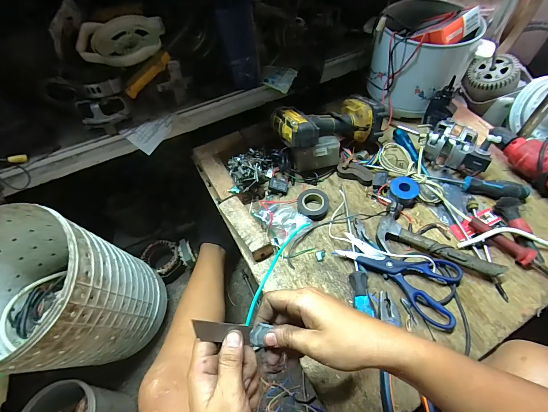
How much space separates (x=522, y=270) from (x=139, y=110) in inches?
29.66

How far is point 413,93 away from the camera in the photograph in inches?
24.45

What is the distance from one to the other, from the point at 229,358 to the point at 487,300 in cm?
41.8

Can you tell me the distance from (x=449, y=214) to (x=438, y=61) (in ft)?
1.002

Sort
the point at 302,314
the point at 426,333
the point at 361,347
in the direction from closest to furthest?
the point at 361,347 < the point at 302,314 < the point at 426,333

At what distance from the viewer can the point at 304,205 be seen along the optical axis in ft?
1.804

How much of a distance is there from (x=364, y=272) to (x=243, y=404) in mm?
292

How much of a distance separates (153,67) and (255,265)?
39.9 centimetres

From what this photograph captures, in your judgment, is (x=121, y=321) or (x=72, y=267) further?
(x=121, y=321)

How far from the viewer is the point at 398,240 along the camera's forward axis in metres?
0.506

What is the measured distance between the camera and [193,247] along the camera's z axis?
33.02 inches

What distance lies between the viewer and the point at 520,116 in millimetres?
651

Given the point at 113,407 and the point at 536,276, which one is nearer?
the point at 536,276

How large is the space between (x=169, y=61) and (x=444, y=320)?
64.3 centimetres

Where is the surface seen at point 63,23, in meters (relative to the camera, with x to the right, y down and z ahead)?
(-0.396, -0.343, 0.585)

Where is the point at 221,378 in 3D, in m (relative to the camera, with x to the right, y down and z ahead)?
(-0.043, 0.144, 0.244)

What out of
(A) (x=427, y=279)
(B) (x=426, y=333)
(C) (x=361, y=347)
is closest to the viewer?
(C) (x=361, y=347)

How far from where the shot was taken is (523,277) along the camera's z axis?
45.2 centimetres

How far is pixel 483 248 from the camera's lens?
1.594ft

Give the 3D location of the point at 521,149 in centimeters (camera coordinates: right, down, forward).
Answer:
(47.4, -10.7, 53.0)

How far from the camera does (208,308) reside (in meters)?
0.598

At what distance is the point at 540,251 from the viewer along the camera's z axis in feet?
1.531

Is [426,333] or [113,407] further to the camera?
[113,407]
